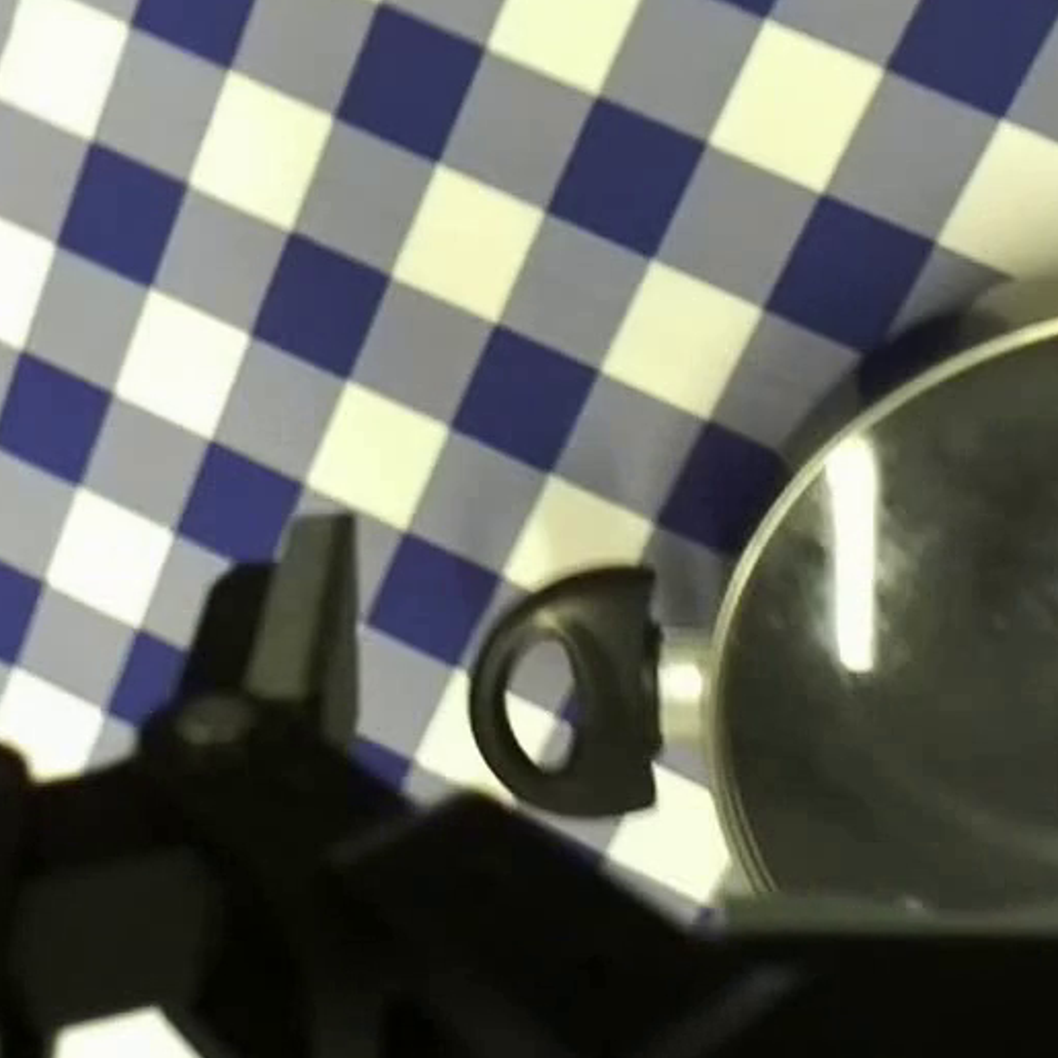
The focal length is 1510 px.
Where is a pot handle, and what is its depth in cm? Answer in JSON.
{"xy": [584, 617], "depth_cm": 44.4}
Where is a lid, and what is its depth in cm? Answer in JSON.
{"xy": [966, 765], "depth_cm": 45.0}
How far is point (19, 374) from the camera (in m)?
0.58
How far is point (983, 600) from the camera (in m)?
0.44
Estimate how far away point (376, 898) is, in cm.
9.0
